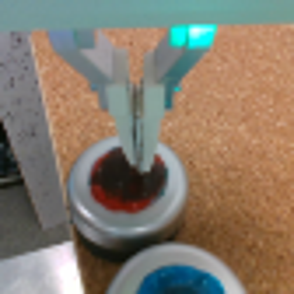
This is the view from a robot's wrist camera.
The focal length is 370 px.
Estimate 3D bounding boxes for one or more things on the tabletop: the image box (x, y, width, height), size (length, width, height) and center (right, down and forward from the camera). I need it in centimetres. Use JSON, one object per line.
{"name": "silver round container", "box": [66, 136, 123, 116], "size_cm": [6.5, 5.8, 4.0], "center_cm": [-1.1, 3.3, 21.3]}

